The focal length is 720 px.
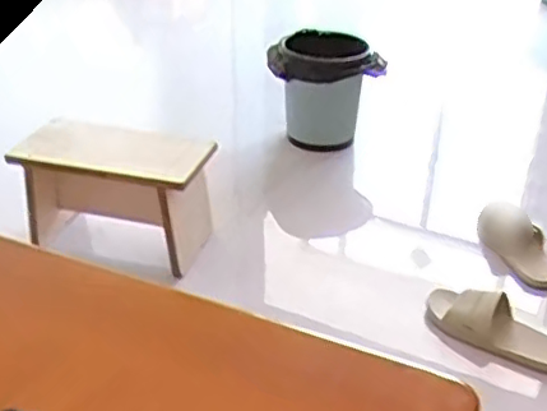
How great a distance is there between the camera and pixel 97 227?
1.546m

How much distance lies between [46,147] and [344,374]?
39.38 inches

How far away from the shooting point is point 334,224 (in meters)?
1.952

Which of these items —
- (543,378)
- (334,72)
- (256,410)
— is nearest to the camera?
(256,410)

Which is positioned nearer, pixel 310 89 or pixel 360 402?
pixel 360 402

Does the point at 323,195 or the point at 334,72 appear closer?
the point at 334,72

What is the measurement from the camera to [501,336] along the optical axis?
3.963 ft

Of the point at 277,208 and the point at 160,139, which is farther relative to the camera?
the point at 277,208

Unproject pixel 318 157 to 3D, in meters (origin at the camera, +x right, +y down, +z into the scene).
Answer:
(0.113, -0.121, 1.813)

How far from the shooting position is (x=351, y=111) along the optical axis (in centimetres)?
169.5

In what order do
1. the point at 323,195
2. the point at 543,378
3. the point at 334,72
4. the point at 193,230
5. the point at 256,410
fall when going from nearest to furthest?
the point at 256,410 < the point at 543,378 < the point at 193,230 < the point at 334,72 < the point at 323,195

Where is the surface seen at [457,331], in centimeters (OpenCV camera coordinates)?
(31.9, 21.8, 123.1)

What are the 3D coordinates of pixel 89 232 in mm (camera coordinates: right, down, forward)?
(-396, 59, 1571)

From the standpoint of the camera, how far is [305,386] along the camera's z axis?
54.3cm

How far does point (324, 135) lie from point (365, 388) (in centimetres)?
125.6

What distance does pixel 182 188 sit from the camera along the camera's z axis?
1.239 meters

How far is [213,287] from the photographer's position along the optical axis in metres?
1.446

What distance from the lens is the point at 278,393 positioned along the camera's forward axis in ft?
1.762

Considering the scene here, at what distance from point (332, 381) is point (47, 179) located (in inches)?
39.31

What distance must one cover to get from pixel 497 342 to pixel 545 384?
0.106 metres

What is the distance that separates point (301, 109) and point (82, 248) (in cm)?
59.9

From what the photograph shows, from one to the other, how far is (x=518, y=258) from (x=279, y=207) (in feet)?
2.183

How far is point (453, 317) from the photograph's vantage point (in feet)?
4.052
